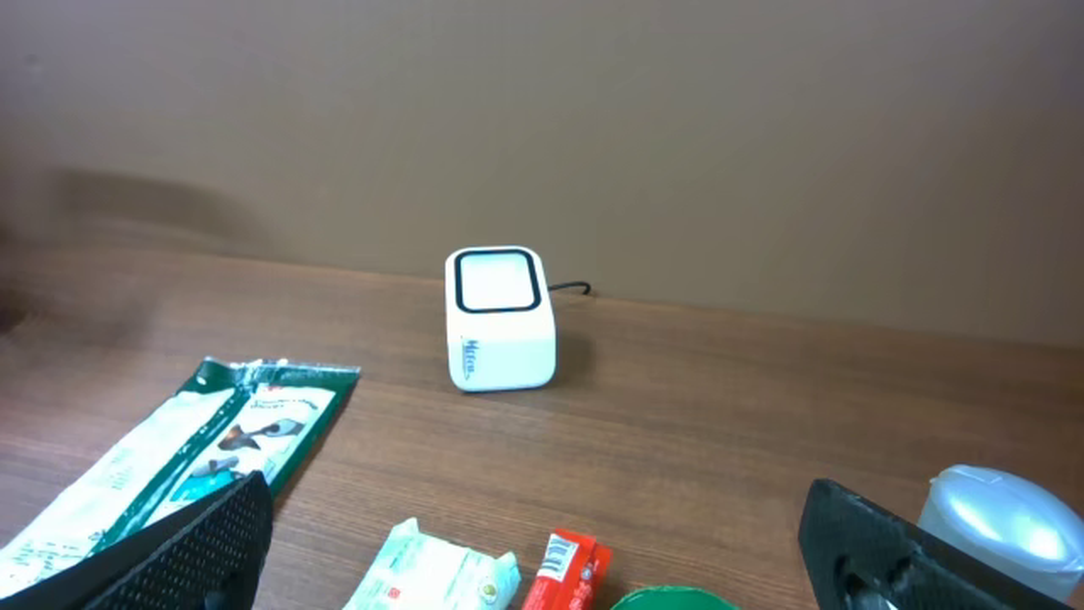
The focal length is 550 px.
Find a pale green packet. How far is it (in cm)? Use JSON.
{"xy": [431, 575], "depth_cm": 26.3}
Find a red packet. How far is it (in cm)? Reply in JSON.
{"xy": [573, 566], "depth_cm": 26.8}
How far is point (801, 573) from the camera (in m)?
0.303
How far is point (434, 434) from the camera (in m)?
0.411
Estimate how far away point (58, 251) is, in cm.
77.2
